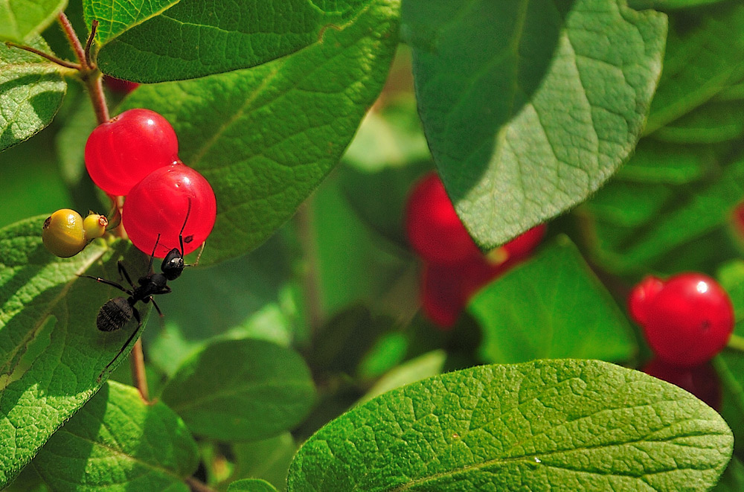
sensor-to-black ant at (140, 292) distance:
8.0 cm.
the red berry at (170, 210) or the green leaf at (551, 312) nearer camera:
The red berry.
depth of the blurred red berry at (688, 320):
9.8 cm.
the spot at (229, 7) z distance from camera:
7.7 cm.
